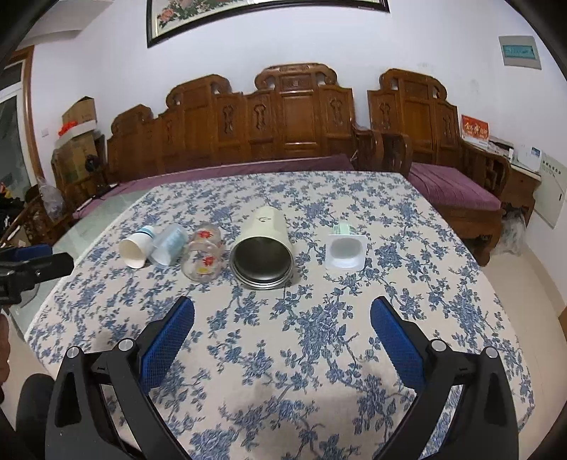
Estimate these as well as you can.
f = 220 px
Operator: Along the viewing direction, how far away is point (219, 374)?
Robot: 21.1 centimeters.
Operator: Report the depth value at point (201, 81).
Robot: 116.3 centimeters.
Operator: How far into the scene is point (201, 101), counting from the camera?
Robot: 123.8 centimeters.
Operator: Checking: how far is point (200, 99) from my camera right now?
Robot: 123.4 centimeters.
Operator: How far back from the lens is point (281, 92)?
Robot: 116.8 centimeters.
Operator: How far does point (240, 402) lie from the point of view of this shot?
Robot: 18.3 centimeters.
